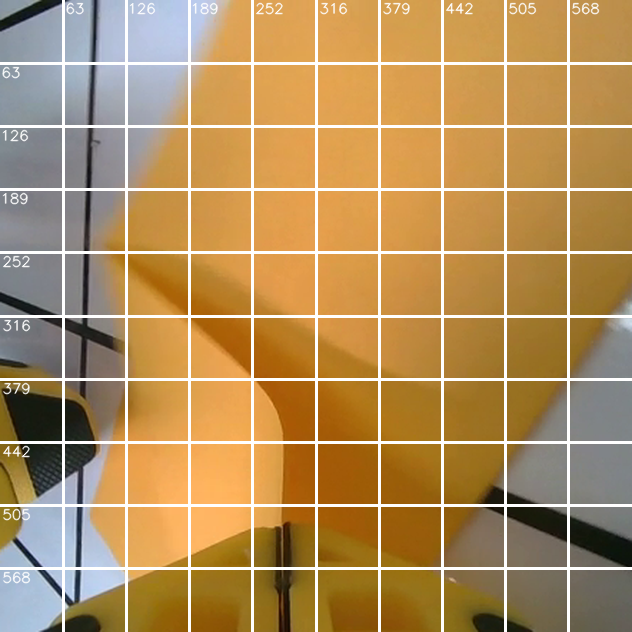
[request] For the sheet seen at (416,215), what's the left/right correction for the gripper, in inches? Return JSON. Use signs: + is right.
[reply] {"right_in": 0.8}
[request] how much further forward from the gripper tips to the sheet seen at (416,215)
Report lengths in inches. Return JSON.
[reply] {"estimate_in": 1.0}
